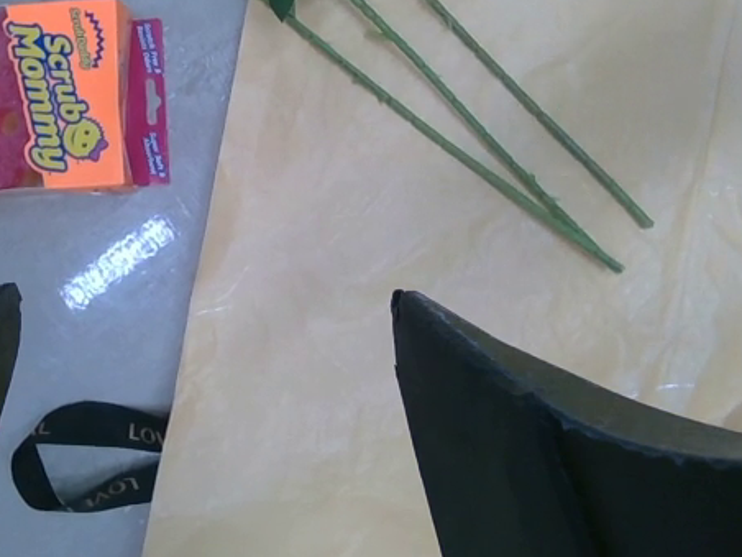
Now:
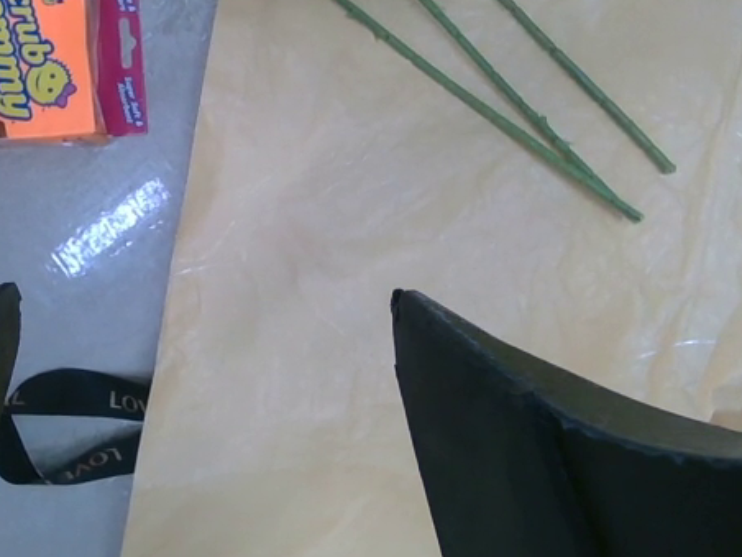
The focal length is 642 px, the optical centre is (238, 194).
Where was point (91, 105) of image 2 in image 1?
[121, 160]
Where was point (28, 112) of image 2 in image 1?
[64, 164]
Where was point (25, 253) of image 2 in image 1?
[53, 293]
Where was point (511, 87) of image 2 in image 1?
[502, 148]
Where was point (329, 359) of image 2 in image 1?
[334, 396]
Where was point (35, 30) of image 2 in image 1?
[72, 91]
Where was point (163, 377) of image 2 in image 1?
[180, 410]
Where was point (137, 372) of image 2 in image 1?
[155, 406]
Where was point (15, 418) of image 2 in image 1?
[39, 447]
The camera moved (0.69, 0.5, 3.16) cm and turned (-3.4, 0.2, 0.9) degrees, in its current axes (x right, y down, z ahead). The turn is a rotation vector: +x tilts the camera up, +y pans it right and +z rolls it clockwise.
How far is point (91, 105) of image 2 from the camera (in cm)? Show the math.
Same point in image 1: (121, 160)
Lens distortion: small
Corrected for the turn = (121, 160) rotated by (3.4, -0.2, -0.9) degrees = (117, 123)
Shift in x = 117 - 91 = 26 px
Pixels from centre = 117 - 238 = -121 px
Depth = (focal length * move right - pixels from centre * move ahead) / shift = (642 * 0.69 - (-121) * 3.16) / 26 = (442.98 - (-382.36)) / 26 = 825.34 / 26 = 31.7 cm
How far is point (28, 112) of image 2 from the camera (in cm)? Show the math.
Same point in image 1: (64, 164)
Lens distortion: small
Corrected for the turn = (64, 164) rotated by (3.4, -0.2, -0.9) degrees = (60, 128)
Shift in x = 60 - 28 = 32 px
Pixels from centre = 60 - 238 = -178 px
Depth = (focal length * move right - pixels from centre * move ahead) / shift = (642 * 0.69 - (-178) * 3.16) / 32 = (442.98 - (-562.48)) / 32 = 1005.46 / 32 = 31.4 cm
